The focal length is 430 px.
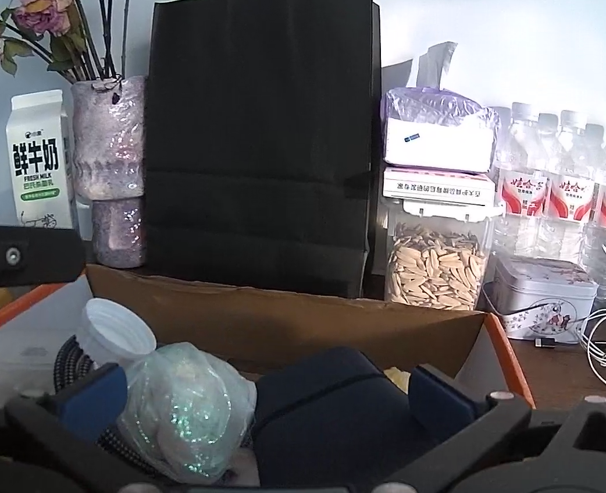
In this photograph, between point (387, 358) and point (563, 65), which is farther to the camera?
point (563, 65)

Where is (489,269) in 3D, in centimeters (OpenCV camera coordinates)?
(19.7, 2.3, 42.6)

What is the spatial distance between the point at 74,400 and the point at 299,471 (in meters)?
0.08

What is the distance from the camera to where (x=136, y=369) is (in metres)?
0.17

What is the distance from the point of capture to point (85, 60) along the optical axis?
1.425 ft

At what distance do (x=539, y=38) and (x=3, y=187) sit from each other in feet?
2.99

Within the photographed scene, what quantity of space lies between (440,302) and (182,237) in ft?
0.95

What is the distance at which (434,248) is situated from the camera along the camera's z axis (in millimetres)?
402

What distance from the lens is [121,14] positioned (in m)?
0.47

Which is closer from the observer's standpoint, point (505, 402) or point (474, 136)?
point (505, 402)

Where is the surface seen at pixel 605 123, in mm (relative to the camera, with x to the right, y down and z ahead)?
(371, -153, 416)

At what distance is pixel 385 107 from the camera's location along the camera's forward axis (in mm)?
359

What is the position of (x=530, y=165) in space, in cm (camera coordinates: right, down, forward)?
(26.0, -9.4, 43.8)

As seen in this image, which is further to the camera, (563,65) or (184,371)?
(563,65)

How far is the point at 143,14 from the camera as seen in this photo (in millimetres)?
516

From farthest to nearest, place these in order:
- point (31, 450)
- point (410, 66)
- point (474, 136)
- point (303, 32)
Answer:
point (410, 66), point (303, 32), point (474, 136), point (31, 450)

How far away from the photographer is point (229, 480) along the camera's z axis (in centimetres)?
17.0

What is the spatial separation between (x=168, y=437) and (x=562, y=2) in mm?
571

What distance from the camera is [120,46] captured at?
1.520 ft

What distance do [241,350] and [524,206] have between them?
33.3 centimetres

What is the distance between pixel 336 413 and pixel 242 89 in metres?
0.35

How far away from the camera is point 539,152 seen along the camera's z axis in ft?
1.42

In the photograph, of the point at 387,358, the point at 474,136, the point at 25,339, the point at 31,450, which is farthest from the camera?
the point at 474,136
